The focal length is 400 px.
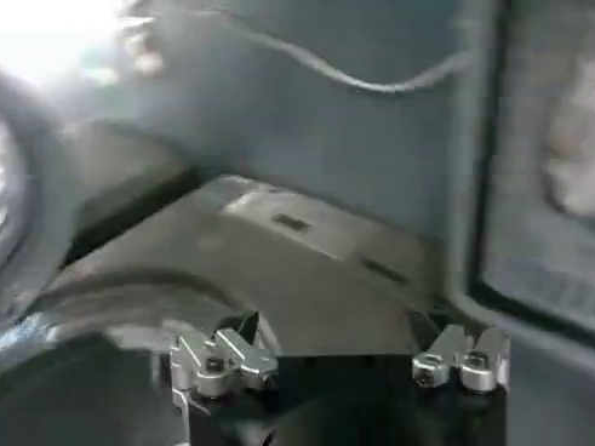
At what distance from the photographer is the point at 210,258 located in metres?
0.700

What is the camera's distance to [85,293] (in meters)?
0.664

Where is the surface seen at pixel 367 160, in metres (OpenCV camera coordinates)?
(0.119, -0.104, 0.668)

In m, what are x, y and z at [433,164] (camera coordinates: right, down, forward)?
(0.203, -0.088, 0.589)

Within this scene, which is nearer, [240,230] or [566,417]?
[566,417]

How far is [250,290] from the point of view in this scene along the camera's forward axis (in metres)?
0.643

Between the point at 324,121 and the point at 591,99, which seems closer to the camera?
the point at 591,99

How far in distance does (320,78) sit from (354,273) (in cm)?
32.3

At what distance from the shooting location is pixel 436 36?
1.634 feet

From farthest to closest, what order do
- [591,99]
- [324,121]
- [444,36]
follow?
[324,121]
[444,36]
[591,99]

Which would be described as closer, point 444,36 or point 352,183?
point 444,36

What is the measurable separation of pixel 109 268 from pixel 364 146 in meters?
0.480

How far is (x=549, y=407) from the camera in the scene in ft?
1.530

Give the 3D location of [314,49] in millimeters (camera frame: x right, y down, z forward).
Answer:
(28, -278, 641)

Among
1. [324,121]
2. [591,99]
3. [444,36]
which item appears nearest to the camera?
[591,99]

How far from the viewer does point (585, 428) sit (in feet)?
1.464

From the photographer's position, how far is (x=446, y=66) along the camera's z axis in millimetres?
507

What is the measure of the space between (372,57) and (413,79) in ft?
0.236

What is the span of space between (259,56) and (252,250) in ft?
1.145

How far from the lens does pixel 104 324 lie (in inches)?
24.38

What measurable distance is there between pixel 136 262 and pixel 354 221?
1.284ft

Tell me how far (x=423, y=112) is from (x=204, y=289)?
1.412 ft

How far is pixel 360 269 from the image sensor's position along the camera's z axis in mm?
633
